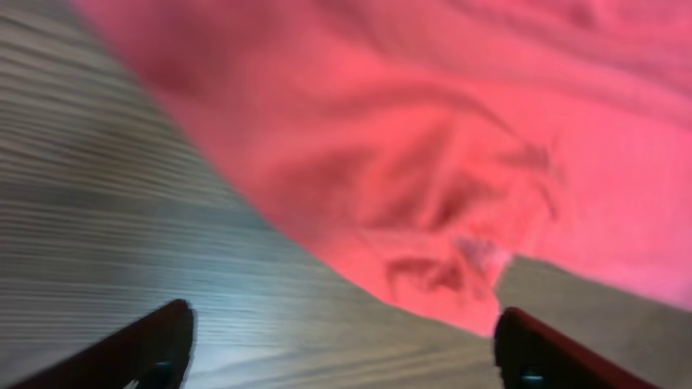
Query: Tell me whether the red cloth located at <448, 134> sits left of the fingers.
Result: No.
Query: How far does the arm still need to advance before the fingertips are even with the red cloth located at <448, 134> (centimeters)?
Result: 14 centimeters.
